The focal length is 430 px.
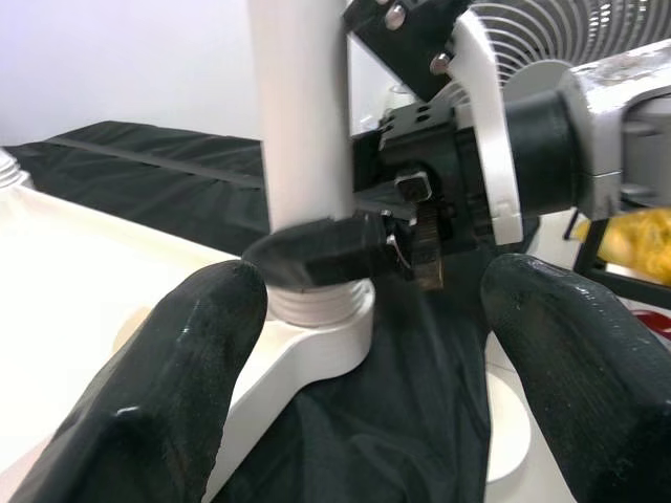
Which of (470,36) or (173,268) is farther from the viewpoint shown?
(173,268)

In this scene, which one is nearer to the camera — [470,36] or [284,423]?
[470,36]

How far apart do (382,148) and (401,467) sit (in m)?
0.125

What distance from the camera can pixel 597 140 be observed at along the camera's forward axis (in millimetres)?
130

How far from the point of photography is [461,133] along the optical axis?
0.146 meters

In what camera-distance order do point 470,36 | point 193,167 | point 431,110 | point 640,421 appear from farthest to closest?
point 193,167 > point 431,110 > point 470,36 > point 640,421

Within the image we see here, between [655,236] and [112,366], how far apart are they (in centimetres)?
92.3

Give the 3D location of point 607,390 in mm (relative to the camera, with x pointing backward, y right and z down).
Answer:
(-61, 39, 19)

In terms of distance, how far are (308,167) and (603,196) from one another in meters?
0.102

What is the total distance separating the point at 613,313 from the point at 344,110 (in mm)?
122

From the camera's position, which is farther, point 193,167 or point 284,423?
point 193,167

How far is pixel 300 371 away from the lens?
0.200 meters

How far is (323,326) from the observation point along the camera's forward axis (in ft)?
0.646

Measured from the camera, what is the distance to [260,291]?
99 millimetres

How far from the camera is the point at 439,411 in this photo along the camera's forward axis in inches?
7.55

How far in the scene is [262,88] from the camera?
158 mm

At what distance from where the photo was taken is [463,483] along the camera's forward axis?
6.58 inches

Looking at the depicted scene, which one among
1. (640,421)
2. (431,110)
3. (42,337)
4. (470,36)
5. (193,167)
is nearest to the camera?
(640,421)

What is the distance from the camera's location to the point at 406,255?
0.156 m

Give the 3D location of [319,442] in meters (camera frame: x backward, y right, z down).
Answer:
(-0.181, -0.008, 0.080)

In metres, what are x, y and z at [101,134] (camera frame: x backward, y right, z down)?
(-0.593, -0.333, -0.171)

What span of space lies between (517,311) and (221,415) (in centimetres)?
6.1

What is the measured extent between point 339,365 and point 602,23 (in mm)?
334
